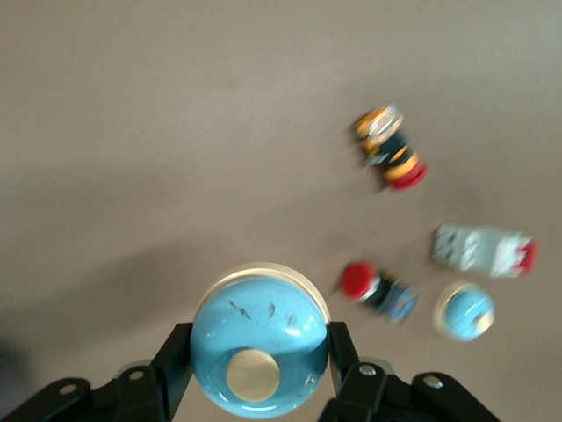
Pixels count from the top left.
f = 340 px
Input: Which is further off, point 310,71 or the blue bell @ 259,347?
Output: Point 310,71.
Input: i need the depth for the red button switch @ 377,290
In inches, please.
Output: 13.3 in.
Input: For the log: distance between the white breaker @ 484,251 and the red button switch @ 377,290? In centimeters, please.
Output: 11.9 cm.
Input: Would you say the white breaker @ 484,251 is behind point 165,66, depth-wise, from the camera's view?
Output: Yep.
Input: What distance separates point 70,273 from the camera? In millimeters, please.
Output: 266 mm.
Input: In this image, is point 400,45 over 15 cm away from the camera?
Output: Yep.
